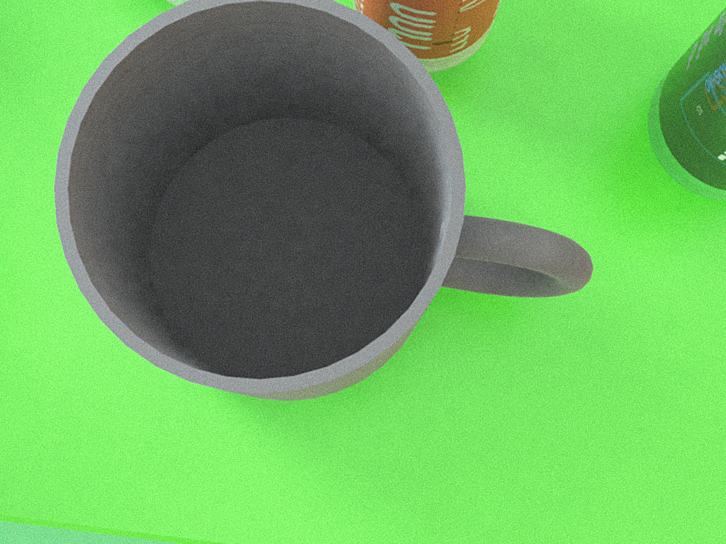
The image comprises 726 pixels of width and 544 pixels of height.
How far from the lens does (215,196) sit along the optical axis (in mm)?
387

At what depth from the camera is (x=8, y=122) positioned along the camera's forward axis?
1.291ft

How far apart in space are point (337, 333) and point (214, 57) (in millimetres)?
101

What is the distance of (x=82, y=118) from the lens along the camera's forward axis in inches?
10.93

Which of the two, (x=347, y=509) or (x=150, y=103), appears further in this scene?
(x=347, y=509)

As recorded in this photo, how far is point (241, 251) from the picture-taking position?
385mm

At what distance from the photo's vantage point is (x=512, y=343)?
386mm

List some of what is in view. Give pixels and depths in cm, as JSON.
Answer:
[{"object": "mug", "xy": [277, 199], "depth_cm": 38.7}]

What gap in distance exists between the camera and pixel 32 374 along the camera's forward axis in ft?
1.262

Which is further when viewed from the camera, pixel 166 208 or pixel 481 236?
pixel 166 208

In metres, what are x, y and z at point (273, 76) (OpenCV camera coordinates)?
(-0.024, -0.052, 0.343)

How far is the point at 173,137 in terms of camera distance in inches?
14.01

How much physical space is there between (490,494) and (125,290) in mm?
129

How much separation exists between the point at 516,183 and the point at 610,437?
81 millimetres

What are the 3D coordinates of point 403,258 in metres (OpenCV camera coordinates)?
(0.012, -0.004, 0.385)

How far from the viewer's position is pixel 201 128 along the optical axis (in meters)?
0.370

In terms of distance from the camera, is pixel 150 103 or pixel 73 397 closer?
pixel 150 103

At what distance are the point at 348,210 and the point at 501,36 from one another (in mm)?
73
